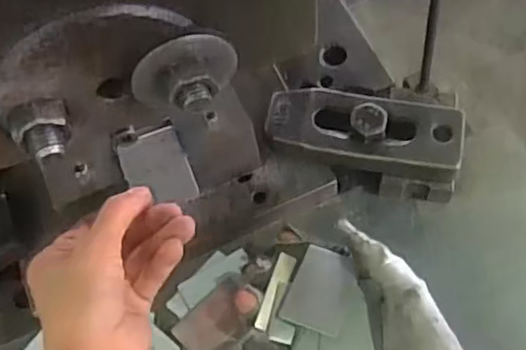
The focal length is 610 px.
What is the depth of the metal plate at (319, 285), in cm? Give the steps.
Opposite edges: (340, 254), (309, 330)
True size ≈ 4.7 cm
Size in pixels = √((340 − 309)² + (330 − 254)²) = 82 px
Distance = focal length × true size ÷ size in pixels = 610 × 4.7 ÷ 82 = 35.0 cm
